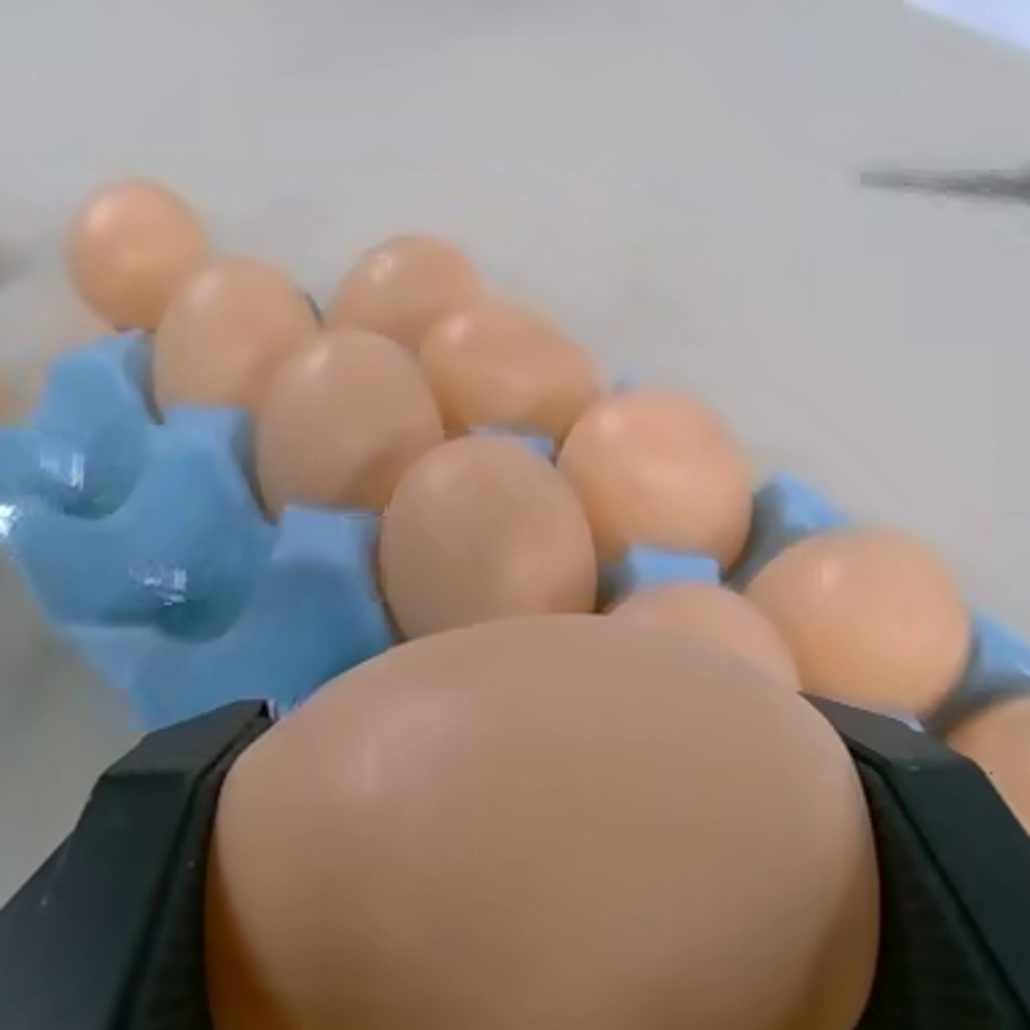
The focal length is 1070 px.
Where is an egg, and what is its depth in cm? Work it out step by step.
Position in the image: (541, 888)
Edge pixels: (208, 965), (870, 830)
Size in the image = sqrt((870 - 208)^2 + (965 - 830)^2) = 676 px
True size: about 4.7 cm
Depth = focal length * true size / size in the image = 1070 * 4.7 / 676 = 7.4 cm
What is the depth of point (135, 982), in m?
0.061
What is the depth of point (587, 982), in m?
0.067
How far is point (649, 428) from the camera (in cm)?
22.5
